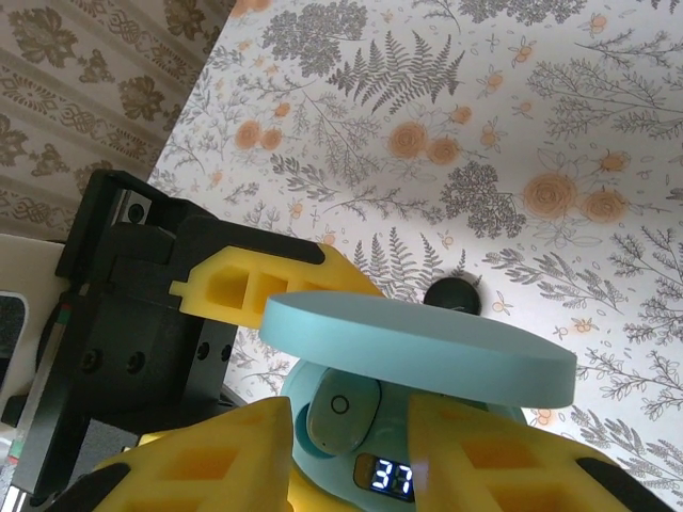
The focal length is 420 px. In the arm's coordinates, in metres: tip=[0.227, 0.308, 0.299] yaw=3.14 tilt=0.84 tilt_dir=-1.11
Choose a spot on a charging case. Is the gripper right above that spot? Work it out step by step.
Charging case: pixel (390, 477)
Spot straight below the gripper: (350, 414)
Gap right in the image ≈ 0.006 m
Gap up in the image ≈ -0.014 m
Image right, in the arm's axes = (cos(yaw), sin(yaw)) = (cos(3.14), sin(3.14)) = (-1.000, 0.002)
Image up, in the arm's axes = (-sin(yaw), cos(yaw)) = (-0.002, -1.000)
Move = gap right · image right + gap up · image up = 0.006 · (-1.000, 0.002) + (-0.014) · (-0.002, -1.000) = (-0.006, 0.014) m
Goal = tip + move = (0.227, 0.308) + (-0.006, 0.014) = (0.221, 0.322) m
Distance to move = √((-0.006)² + 0.014²) = 0.015 m
Lined up (within 0.02 m)? 0.015 < 0.02, so yes
